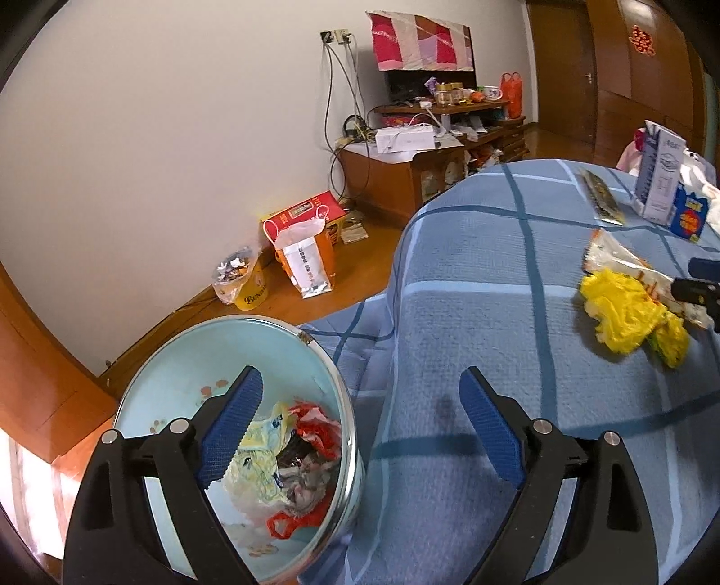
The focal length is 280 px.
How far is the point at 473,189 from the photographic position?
27.9 centimetres

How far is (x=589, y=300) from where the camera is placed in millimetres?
139

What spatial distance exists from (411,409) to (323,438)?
5.82 inches

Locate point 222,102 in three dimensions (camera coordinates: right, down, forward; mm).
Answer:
(-581, -814, 856)

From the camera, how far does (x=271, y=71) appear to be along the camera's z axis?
89.9 centimetres

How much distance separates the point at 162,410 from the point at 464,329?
0.928 feet

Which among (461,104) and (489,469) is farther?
(461,104)

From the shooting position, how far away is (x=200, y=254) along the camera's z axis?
1.12 m

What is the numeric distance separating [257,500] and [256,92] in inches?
53.52

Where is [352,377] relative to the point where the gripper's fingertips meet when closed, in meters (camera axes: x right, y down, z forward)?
(-0.011, 0.079, 0.244)

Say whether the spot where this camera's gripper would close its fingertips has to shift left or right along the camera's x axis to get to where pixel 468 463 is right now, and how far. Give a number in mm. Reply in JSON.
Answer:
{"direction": "right", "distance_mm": 49}

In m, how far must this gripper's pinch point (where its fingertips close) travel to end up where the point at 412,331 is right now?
0.05

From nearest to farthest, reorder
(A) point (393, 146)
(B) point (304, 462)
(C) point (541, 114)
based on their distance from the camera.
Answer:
(B) point (304, 462)
(A) point (393, 146)
(C) point (541, 114)

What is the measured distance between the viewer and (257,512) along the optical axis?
197mm

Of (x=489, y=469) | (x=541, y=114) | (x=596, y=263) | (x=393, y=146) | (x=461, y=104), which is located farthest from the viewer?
(x=541, y=114)

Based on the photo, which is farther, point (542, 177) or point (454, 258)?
point (542, 177)

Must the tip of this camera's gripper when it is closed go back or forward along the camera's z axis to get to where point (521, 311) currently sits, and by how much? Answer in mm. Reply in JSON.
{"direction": "forward", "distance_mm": 27}

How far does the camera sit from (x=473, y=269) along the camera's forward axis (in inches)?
7.56

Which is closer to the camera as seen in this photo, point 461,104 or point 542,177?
point 542,177

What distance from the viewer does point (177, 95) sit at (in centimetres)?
71.2

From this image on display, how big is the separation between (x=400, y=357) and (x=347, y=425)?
53mm

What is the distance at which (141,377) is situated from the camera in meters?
0.19

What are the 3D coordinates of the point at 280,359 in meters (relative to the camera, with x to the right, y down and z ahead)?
(-0.070, 0.056, 0.232)

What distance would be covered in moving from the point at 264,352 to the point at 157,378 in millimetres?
117

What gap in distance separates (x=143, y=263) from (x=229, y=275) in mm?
430

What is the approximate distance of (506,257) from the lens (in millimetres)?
196

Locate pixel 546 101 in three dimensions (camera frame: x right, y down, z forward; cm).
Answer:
(251.6, -261.9, 240.3)
